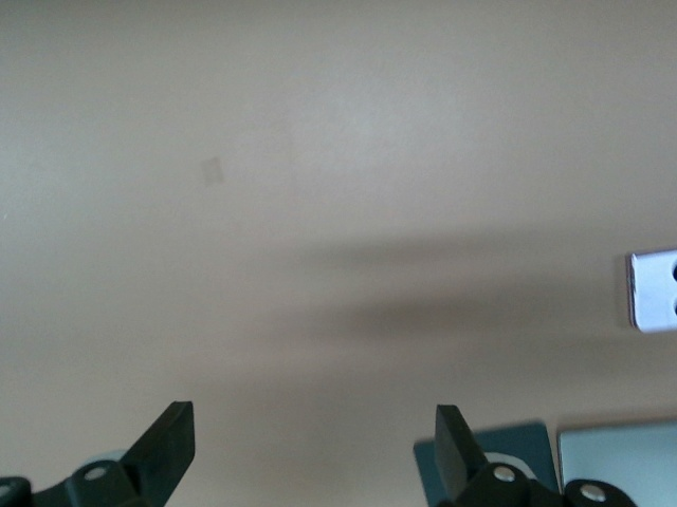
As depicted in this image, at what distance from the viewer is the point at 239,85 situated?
44.8 cm

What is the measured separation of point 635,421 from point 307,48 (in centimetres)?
56.0

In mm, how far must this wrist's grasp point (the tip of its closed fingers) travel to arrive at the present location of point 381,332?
328

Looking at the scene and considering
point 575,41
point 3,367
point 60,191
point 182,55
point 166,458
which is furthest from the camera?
point 3,367

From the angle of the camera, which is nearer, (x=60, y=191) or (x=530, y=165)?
(x=530, y=165)

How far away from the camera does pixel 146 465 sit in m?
0.12

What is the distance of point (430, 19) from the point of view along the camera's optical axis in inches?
16.23

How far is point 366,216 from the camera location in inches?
18.15

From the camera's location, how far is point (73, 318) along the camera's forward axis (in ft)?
1.75

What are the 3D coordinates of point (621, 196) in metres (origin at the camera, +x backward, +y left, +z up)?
(-0.425, -0.292, 0.064)

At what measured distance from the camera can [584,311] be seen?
1.486 ft

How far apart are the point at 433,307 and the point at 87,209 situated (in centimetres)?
43.6

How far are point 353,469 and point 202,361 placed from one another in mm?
240

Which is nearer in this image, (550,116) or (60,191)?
(550,116)

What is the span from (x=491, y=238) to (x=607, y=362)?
19.7cm

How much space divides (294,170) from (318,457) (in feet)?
1.20

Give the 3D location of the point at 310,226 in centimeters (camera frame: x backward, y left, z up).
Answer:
(-47.1, 3.6, 3.6)

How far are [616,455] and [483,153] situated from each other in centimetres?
38.4

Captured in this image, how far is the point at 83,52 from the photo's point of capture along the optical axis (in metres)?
0.46

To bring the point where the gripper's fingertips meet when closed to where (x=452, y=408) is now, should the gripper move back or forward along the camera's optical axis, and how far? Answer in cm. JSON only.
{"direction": "back", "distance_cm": 2.4}

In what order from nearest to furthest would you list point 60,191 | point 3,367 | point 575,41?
point 575,41 < point 60,191 < point 3,367

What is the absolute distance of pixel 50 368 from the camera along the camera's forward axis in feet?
1.82

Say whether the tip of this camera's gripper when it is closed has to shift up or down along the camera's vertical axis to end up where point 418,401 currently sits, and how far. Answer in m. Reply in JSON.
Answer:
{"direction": "down", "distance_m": 0.113}

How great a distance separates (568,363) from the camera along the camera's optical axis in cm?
46.7

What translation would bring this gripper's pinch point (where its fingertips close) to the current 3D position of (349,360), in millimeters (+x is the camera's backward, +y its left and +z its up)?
(-334, -20, -63)

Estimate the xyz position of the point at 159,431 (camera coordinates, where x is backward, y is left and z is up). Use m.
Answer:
(-0.127, 0.057, -0.054)

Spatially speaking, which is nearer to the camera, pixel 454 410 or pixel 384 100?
pixel 454 410
